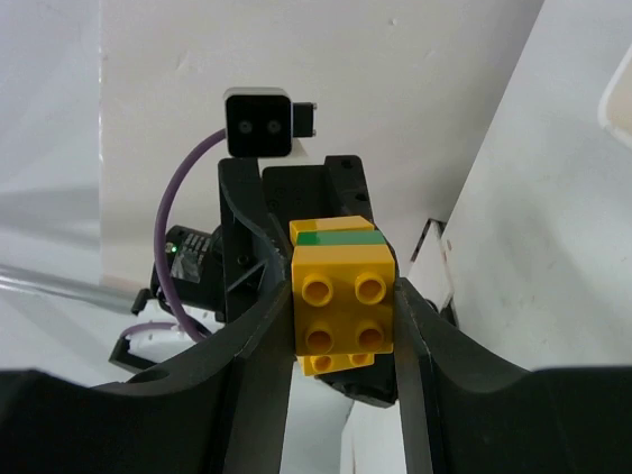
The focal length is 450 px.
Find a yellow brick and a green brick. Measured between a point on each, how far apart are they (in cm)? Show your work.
Yellow brick: pixel (342, 283), depth: about 13.8 cm
Green brick: pixel (308, 238), depth: about 16.1 cm
Gap in the image plane: about 1.9 cm
Depth gap = 16.1 - 13.8 = 2.3 cm
Total distance = sqrt(gap in the image plane^2 + depth gap^2) = sqrt(1.9^2 + 2.3^2) = 3.0 cm
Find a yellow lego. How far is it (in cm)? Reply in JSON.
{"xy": [312, 365], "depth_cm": 15.2}
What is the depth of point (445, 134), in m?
0.69
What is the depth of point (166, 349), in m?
0.47
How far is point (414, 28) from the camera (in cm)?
60.6
